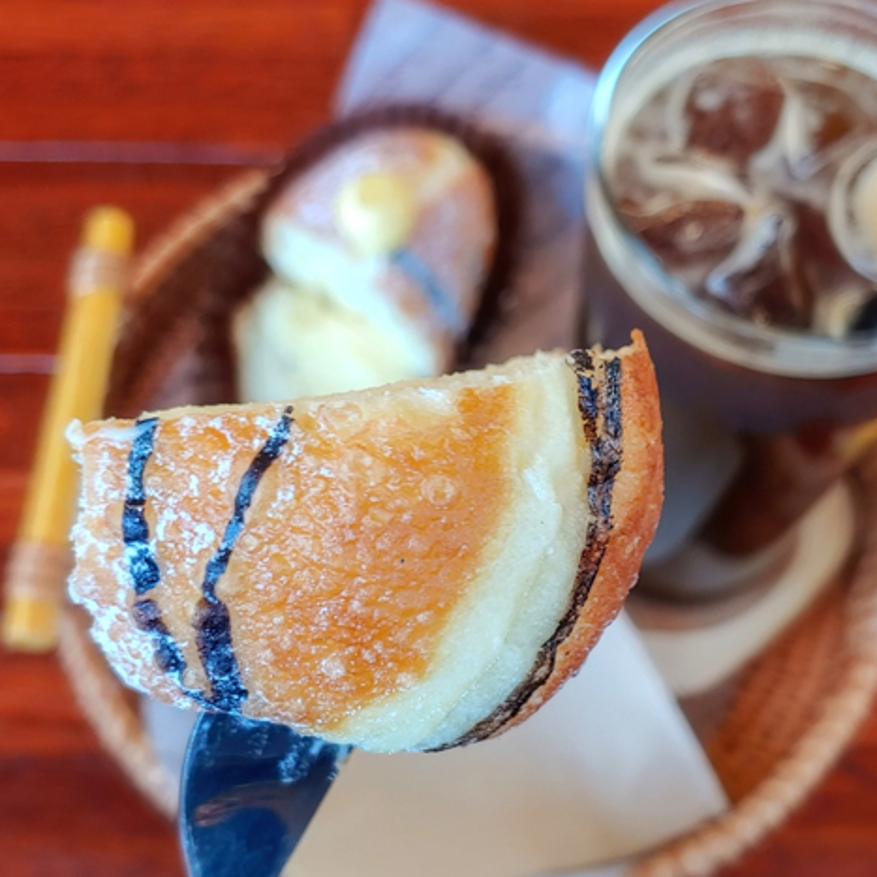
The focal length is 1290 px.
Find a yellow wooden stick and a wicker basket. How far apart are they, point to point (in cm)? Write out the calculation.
Yellow wooden stick: pixel (61, 410), depth ≈ 30.8 cm
Wicker basket: pixel (735, 737), depth ≈ 33.2 cm
Offset across the image ≈ 18.5 cm
Depth offset = 33.2 − 30.8 = 2.4 cm
Total distance = √(offset across the image² + depth offset²) = √(18.5² + 2.4²) = 18.7 cm
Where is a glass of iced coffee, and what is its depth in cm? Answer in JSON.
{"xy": [778, 241], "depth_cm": 26.5}
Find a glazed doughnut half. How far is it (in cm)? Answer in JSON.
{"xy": [374, 549], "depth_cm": 17.9}
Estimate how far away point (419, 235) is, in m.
0.343
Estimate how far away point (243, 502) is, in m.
0.178
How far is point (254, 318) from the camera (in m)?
0.357
